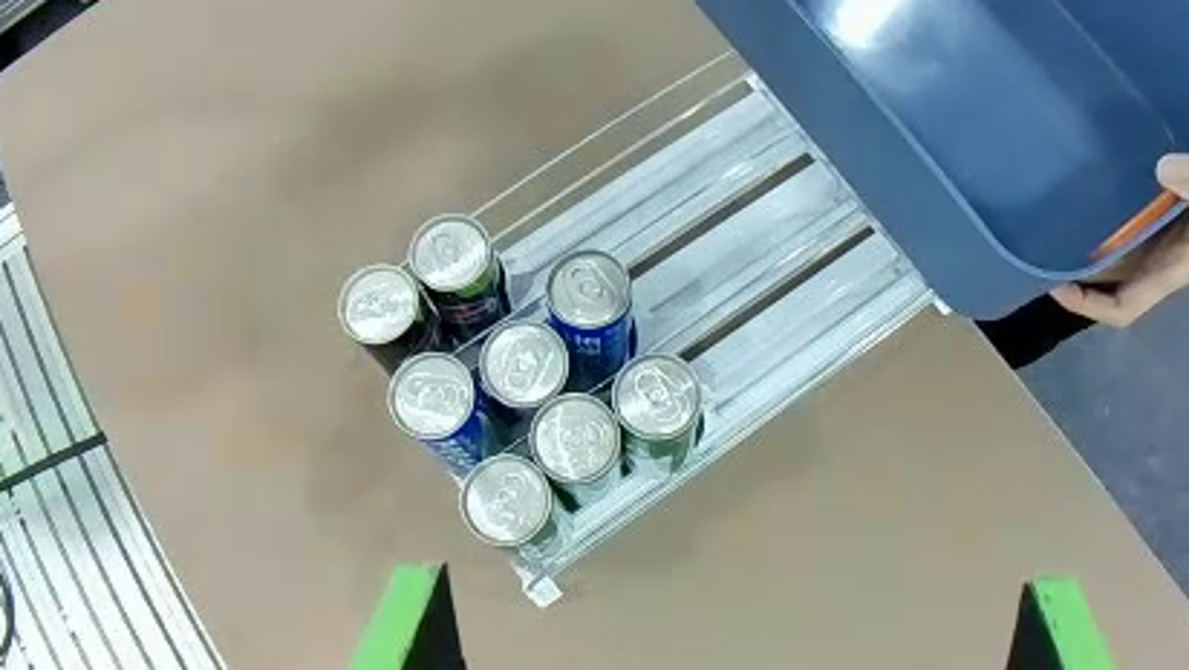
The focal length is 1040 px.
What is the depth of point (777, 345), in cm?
75.0
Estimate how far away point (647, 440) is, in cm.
59.4
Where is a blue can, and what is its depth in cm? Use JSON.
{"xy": [587, 290], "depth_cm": 61.3}
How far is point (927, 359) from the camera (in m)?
0.76
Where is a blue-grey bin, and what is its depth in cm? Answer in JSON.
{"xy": [979, 36], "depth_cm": 58.4}
